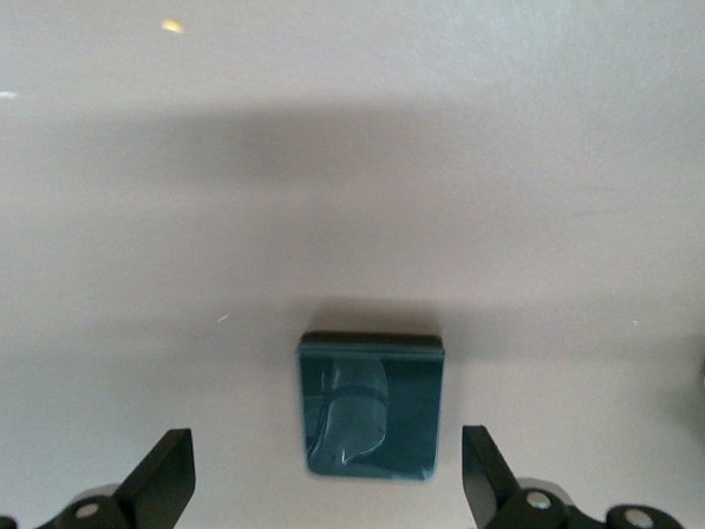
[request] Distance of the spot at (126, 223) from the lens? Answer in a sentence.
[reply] The range from the camera to the spot at (126, 223) is 221 mm.
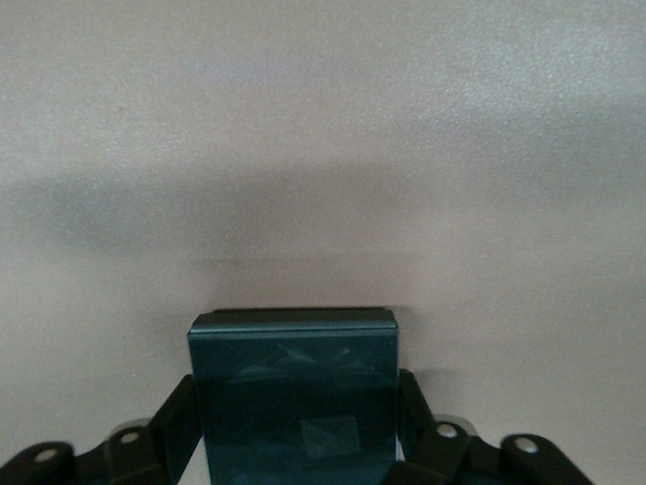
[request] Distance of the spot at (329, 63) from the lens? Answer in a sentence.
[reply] The range from the camera to the spot at (329, 63) is 122 mm.
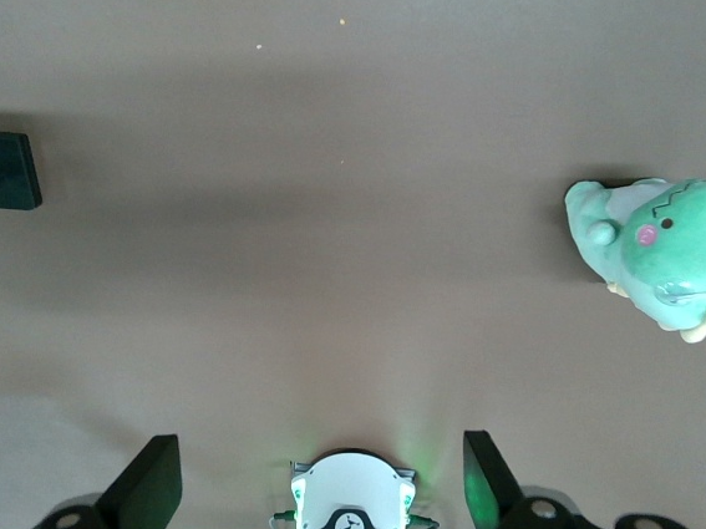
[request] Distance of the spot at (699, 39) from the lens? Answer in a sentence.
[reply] The range from the camera to the spot at (699, 39) is 440 mm.
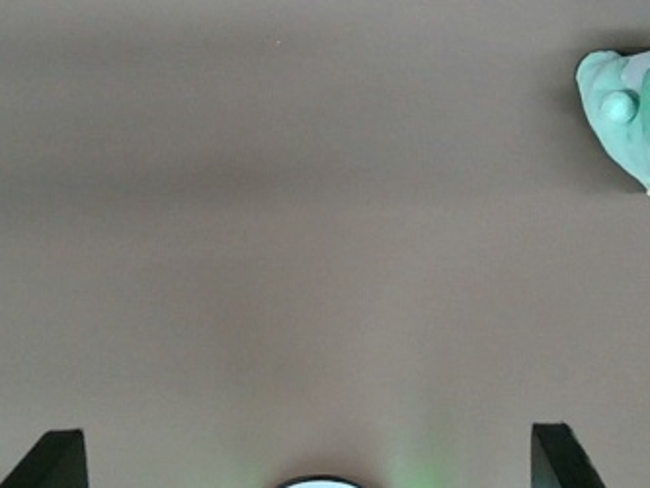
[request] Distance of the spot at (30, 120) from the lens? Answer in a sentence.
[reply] The range from the camera to the spot at (30, 120) is 625 mm.
